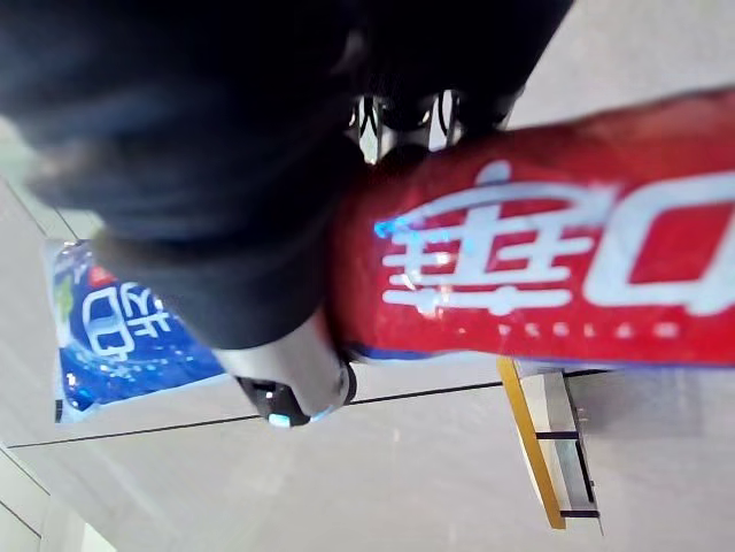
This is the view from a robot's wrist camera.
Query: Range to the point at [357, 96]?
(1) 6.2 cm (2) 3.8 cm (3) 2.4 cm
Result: 1
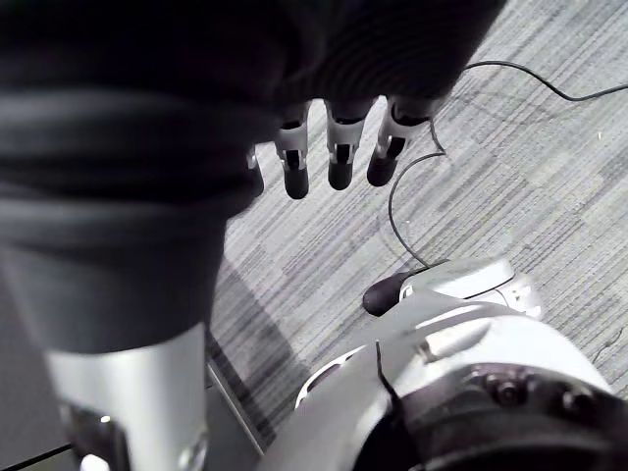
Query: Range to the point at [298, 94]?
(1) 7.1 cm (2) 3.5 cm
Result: 1
